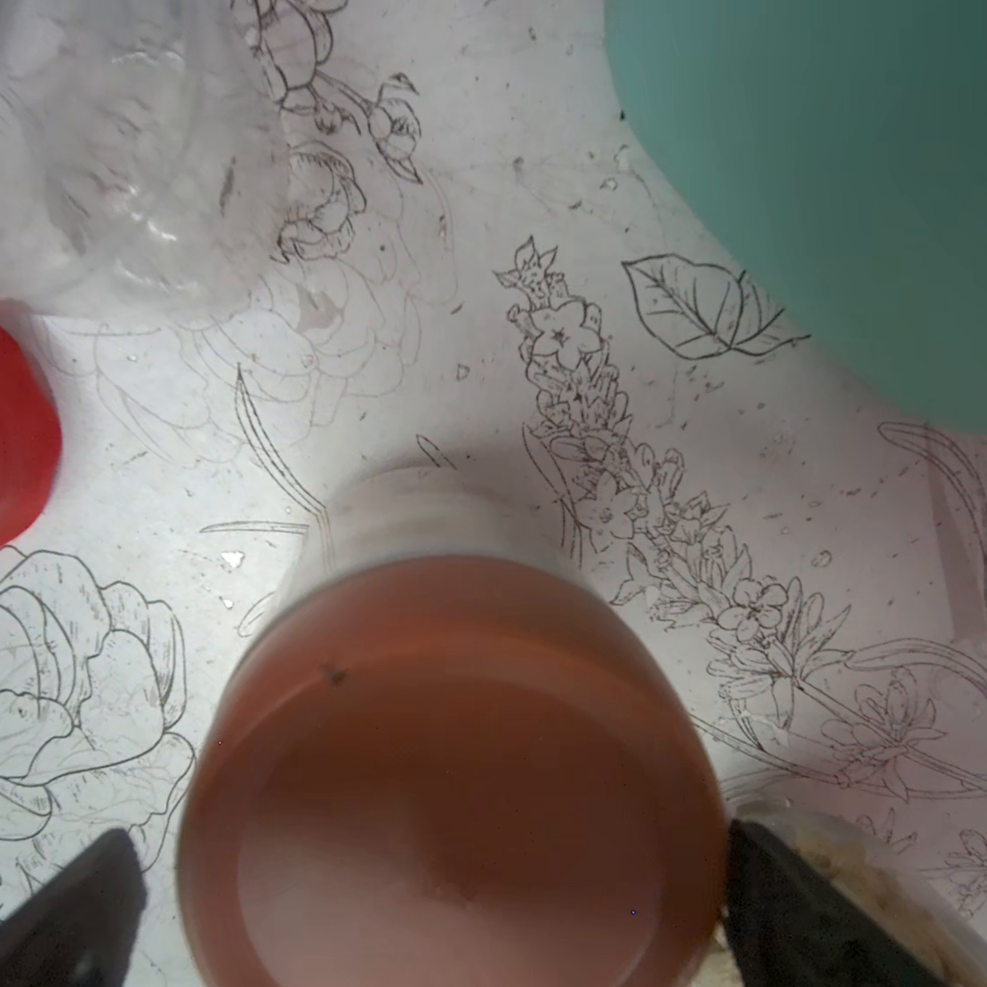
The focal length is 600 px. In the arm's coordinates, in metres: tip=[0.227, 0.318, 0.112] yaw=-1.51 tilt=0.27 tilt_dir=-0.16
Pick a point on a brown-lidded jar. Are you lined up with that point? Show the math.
Brown-lidded jar: at (452, 815)
Going straight down, the gripper lands at: (434, 865)
Error right in the image ≈ 0.002 m
Error up in the image ≈ 0.014 m
Image right, in the arm's axes = (cos(yaw), sin(yaw)) = (cos(-1.51), sin(-1.51)) = (0.061, -0.998)
Image up, in the arm's axes = (-sin(yaw), cos(yaw)) = (0.998, 0.061)
Move = error right · image right + error up · image up = 0.002 · (0.061, -0.998) + 0.014 · (0.998, 0.061) = (0.014, -0.001) m
Target = tip + move = (0.227, 0.318) + (0.014, -0.001) = (0.241, 0.317) m
Distance to move = √(0.014² + (-0.001)²) = 0.014 m
Lined up (within 0.02 m)? 0.014 < 0.02, so yes
